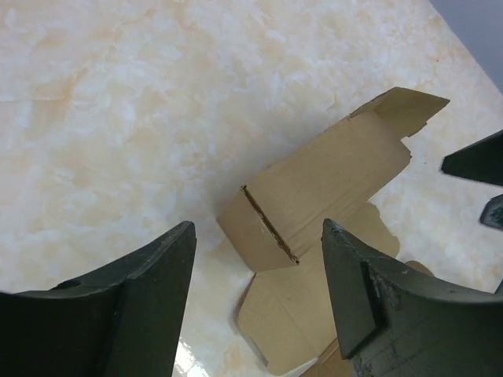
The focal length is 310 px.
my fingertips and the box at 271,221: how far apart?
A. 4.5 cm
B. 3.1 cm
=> A.
